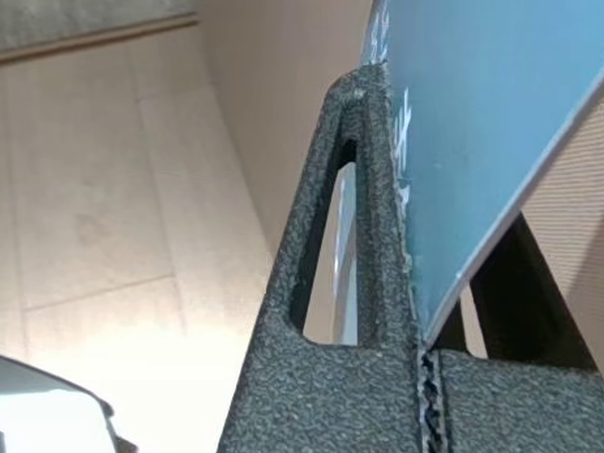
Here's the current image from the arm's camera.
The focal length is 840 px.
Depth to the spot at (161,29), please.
1.29 m.
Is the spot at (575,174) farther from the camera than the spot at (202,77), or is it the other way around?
The spot at (202,77).
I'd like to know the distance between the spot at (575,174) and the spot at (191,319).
0.88 m.
